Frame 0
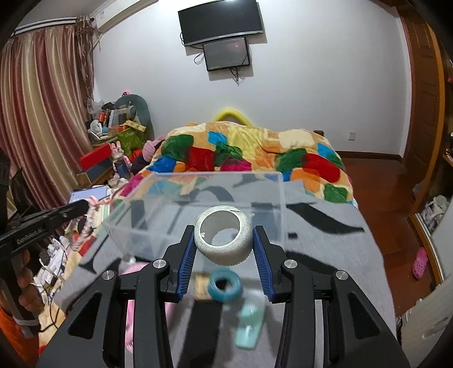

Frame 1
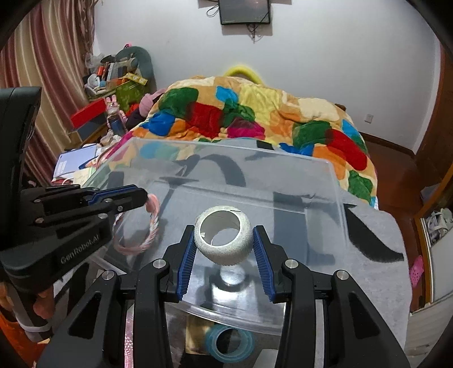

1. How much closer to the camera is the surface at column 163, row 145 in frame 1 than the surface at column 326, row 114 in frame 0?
1189 millimeters
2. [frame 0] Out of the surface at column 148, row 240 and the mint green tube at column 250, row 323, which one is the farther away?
the surface at column 148, row 240
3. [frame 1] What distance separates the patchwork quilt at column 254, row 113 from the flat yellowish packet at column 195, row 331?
approximately 709 millimeters
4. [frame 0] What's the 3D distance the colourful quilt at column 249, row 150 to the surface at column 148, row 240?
approximately 706 millimeters
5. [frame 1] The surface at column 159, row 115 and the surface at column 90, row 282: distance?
approximately 605 millimeters
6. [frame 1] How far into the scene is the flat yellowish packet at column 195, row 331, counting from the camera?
approximately 109 millimeters
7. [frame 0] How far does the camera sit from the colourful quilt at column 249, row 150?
approximately 826 millimeters
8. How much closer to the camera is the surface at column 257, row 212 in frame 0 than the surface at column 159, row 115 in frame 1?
285 millimeters
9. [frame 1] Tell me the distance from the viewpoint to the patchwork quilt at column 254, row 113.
approximately 657 millimeters
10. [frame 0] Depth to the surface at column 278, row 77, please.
approximately 1305 millimeters
